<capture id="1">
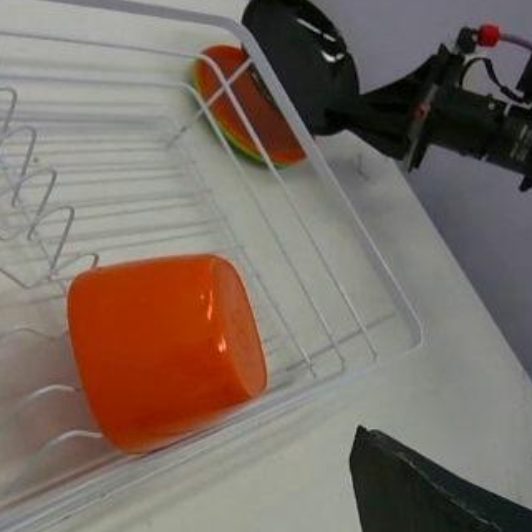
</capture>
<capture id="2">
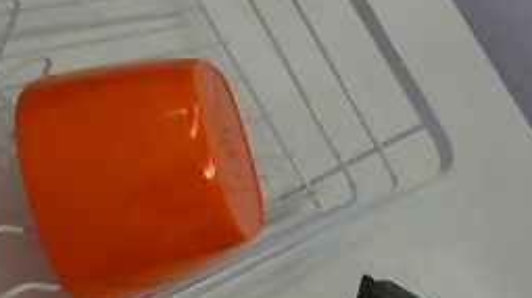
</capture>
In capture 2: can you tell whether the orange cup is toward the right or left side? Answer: left
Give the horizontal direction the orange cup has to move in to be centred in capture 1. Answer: right
